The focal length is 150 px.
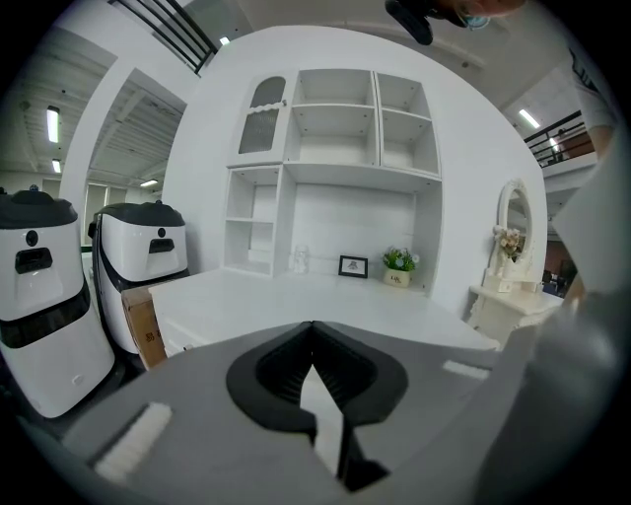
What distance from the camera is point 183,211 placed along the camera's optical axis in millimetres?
983

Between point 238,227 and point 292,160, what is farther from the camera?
point 238,227

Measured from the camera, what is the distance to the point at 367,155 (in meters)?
0.69

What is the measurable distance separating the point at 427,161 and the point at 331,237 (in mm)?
638

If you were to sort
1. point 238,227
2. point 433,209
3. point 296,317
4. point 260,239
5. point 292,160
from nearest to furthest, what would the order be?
1. point 296,317
2. point 433,209
3. point 292,160
4. point 238,227
5. point 260,239

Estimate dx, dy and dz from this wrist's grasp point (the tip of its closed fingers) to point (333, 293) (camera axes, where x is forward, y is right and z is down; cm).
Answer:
(42.3, 6.9, 10.5)

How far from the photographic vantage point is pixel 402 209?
744mm

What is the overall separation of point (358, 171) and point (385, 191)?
277 millimetres

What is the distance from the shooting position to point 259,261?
857 millimetres

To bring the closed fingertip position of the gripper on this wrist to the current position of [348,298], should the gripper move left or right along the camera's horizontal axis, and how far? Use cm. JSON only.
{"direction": "right", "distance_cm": 11.6}

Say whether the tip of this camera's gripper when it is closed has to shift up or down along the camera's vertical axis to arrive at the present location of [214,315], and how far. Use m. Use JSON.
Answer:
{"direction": "down", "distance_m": 0.105}

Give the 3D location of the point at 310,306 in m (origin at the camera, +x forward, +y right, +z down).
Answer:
(0.422, -0.008, 0.164)

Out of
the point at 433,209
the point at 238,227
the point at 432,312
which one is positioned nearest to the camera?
the point at 432,312

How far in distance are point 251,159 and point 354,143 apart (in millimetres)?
580

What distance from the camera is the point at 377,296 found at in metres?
0.52

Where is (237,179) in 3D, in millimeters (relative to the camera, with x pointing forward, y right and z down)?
(666, -385, -365)

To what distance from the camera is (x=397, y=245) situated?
0.77 meters

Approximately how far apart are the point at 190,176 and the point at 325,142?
109.2cm

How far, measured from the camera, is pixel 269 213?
2.806 ft

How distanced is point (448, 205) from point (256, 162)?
41.59 inches

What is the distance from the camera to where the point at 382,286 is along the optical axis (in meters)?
0.64

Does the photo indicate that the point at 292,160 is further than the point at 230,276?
Yes

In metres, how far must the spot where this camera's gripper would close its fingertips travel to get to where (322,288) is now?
0.47

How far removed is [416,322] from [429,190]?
1.999 ft

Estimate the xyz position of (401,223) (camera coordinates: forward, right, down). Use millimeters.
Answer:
(752, 496, -153)

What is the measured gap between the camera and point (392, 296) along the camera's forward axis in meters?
0.53

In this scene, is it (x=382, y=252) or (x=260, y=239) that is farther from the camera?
(x=260, y=239)
